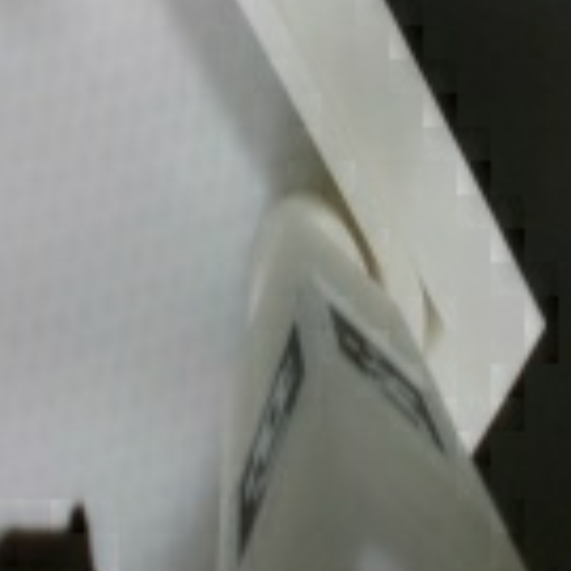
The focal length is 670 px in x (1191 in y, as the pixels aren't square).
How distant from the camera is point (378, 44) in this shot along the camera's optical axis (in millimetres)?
171

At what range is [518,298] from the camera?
7.08 inches

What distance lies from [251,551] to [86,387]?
0.395 ft

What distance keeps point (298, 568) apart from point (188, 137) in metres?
0.133

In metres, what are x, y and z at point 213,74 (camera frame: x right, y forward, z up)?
(-0.021, 0.195, 0.035)

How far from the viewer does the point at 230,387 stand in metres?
0.206

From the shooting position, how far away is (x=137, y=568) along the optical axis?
21.1 centimetres

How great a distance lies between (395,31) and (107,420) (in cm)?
10.7

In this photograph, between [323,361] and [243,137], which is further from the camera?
[243,137]

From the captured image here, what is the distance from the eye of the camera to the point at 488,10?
197 mm

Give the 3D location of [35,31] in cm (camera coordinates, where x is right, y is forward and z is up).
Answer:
(-7.0, 19.3, 4.1)

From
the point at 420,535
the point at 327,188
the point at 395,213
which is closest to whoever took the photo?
the point at 420,535

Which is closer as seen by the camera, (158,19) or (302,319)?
(302,319)

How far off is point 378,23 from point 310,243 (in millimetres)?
44

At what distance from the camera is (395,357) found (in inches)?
4.91

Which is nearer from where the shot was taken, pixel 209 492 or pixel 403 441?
pixel 403 441

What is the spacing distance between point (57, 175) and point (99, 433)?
4.5cm

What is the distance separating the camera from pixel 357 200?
0.573 feet

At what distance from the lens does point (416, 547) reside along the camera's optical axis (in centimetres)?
6.7

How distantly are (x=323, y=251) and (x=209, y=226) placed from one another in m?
0.061

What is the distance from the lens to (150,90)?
195mm

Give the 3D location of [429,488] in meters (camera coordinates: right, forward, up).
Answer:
(0.018, 0.084, -0.014)

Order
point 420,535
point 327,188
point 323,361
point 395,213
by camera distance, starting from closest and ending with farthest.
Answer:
point 420,535
point 323,361
point 395,213
point 327,188
